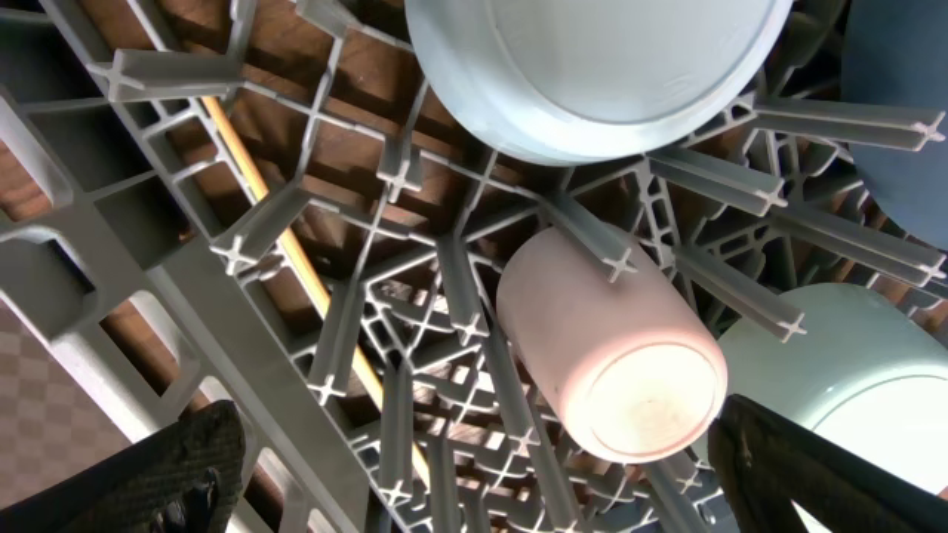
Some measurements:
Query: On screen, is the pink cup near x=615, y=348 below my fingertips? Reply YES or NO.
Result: NO
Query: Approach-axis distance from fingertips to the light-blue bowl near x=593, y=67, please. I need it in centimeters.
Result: 6.8cm
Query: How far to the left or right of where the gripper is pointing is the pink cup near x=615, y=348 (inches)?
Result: Right 1.8in
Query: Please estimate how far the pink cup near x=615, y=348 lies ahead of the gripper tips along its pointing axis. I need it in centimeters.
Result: 5.4cm
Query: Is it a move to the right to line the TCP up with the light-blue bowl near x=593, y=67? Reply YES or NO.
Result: YES
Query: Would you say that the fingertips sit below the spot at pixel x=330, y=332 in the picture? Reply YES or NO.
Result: YES
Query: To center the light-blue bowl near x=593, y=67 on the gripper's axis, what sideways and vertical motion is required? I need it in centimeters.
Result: Right 3.3cm / up 6.6cm
